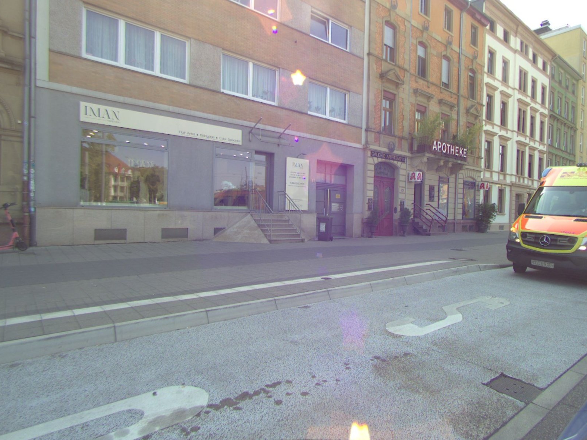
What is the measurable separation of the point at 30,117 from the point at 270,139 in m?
7.97

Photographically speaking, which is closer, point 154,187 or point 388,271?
point 388,271

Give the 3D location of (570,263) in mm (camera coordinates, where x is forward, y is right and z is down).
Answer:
(7187, 5649, 849)

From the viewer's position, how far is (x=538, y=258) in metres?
7.63

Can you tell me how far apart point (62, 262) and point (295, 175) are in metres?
9.72

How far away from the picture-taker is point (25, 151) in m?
10.3

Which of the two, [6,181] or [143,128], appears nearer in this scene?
[6,181]

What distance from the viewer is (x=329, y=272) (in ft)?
23.5

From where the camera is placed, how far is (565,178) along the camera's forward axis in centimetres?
862

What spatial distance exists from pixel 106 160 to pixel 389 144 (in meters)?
13.9

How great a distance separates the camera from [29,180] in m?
10.5

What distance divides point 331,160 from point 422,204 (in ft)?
25.8

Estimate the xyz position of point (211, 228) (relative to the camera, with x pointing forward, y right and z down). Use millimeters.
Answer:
(13699, -3023, 325)

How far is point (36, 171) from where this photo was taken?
416 inches

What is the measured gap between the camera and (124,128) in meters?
11.8

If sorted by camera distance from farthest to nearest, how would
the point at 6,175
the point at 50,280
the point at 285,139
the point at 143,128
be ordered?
1. the point at 285,139
2. the point at 143,128
3. the point at 6,175
4. the point at 50,280

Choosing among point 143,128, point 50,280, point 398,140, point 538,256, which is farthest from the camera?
point 398,140

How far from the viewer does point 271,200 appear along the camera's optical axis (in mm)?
15428

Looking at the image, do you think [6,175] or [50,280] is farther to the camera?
[6,175]

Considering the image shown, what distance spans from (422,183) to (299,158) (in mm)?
9858

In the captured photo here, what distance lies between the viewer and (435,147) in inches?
809

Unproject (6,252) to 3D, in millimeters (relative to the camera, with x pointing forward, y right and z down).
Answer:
(9345, -7089, 763)

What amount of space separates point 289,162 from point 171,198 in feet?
17.2
